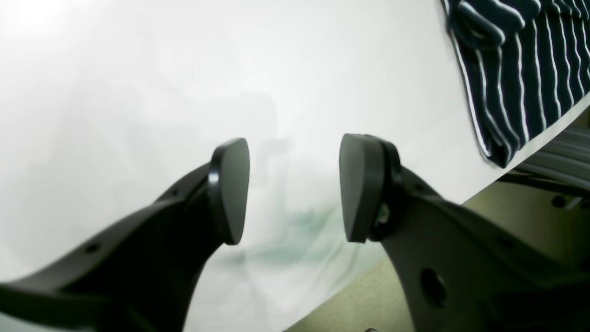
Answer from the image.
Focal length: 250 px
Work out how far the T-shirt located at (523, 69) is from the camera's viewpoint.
~0.258 meters

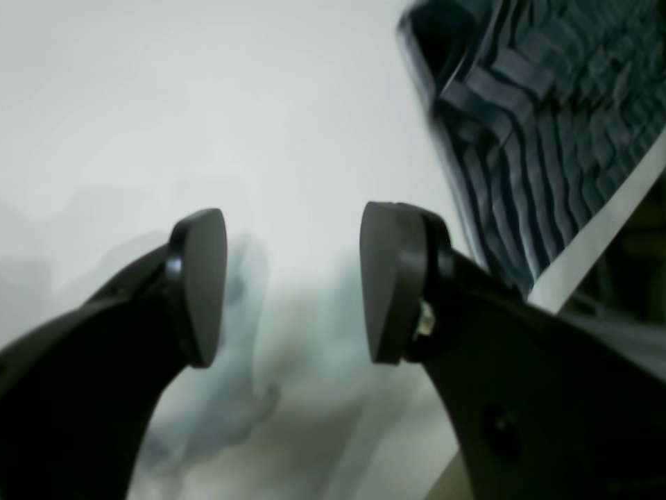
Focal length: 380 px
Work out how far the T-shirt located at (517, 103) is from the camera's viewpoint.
~0.309 meters

